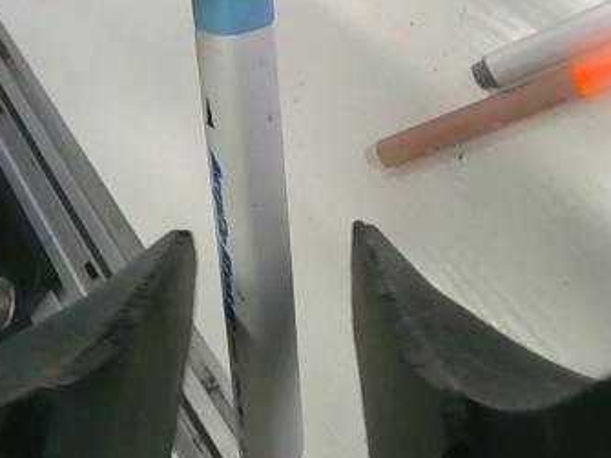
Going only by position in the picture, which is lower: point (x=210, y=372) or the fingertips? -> Point (x=210, y=372).
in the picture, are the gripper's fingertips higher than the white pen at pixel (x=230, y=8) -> No.
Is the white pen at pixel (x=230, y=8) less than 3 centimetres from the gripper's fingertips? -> No.
